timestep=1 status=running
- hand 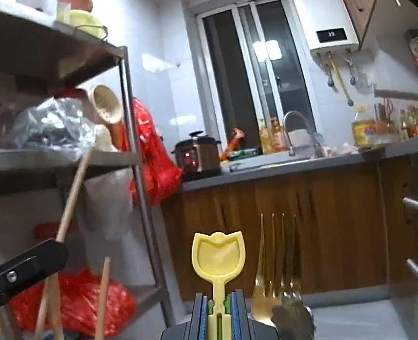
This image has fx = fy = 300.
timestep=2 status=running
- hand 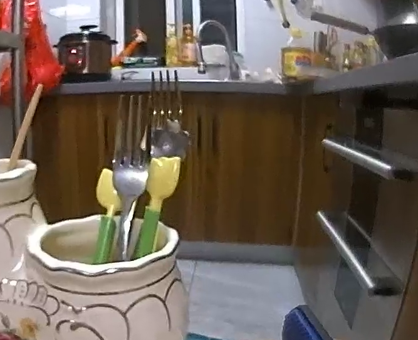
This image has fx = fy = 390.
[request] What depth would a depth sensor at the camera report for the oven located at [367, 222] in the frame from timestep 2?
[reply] 0.80 m
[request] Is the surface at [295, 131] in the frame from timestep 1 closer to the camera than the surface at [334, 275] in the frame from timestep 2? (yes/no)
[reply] no
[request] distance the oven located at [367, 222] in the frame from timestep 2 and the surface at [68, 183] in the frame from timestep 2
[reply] 1.33 m
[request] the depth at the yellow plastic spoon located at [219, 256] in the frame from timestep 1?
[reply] 0.14 m
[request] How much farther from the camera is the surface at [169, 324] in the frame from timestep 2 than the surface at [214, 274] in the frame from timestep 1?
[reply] 0.05 m
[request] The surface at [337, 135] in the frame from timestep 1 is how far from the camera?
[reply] 1.86 m
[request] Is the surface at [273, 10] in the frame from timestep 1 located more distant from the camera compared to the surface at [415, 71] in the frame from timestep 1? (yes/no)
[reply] yes
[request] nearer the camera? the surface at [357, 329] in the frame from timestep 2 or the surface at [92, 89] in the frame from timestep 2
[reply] the surface at [357, 329] in the frame from timestep 2
